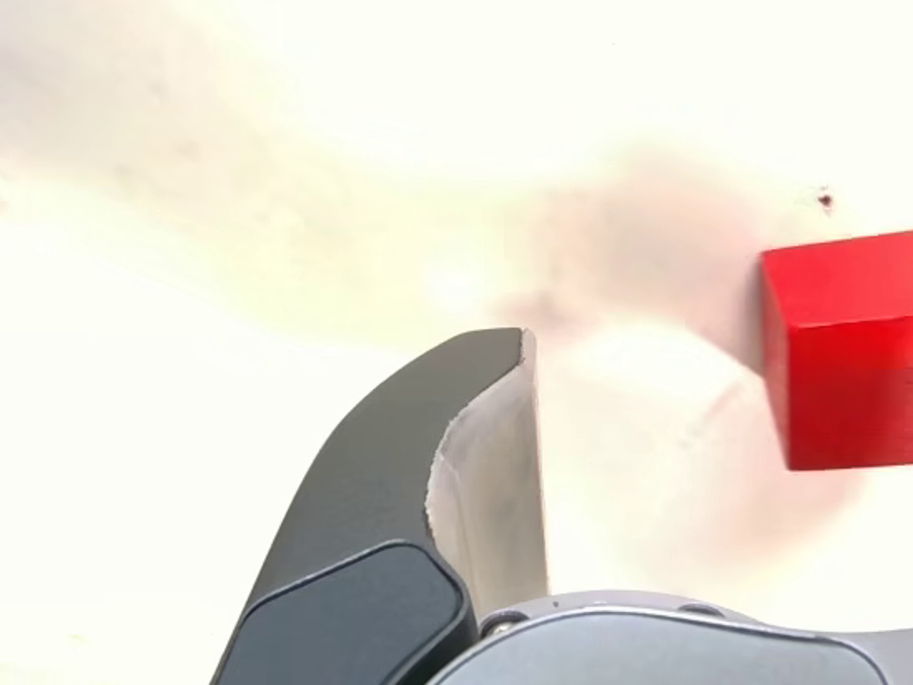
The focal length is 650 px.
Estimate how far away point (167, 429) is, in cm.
23.1
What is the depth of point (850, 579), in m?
0.223
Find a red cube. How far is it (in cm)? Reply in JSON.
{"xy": [877, 325], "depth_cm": 12.8}
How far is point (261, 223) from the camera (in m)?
0.181
